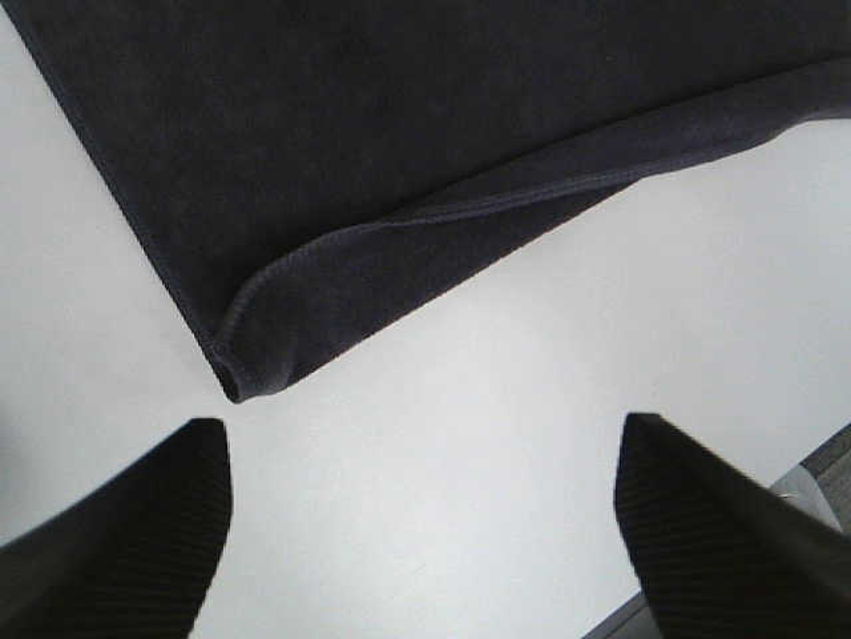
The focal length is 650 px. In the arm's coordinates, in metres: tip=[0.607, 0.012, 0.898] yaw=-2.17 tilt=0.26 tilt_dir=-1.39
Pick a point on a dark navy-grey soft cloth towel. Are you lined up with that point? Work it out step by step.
Dark navy-grey soft cloth towel: pixel (314, 163)
Spot straight below the gripper: (344, 298)
Offset right in the picture ≈ -0.012 m
Offset up in the picture ≈ 0.055 m
Picture right, in the arm's axes = (cos(yaw), sin(yaw)) = (cos(-2.17), sin(-2.17)) = (-0.564, -0.826)
Picture up, in the arm's axes = (-sin(yaw), cos(yaw)) = (0.826, -0.564)
Move = offset right × picture right + offset up × picture up = -0.012 × (-0.564, -0.826) + 0.055 × (0.826, -0.564) = (0.052, -0.021) m
Target = tip + move = (0.607, 0.012) + (0.052, -0.021) = (0.659, -0.009) m
Length of the move = √(0.052² + (-0.021)²) = 0.056 m
Lined up (within 0.02 m)? 0.056 ≥ 0.02, so no
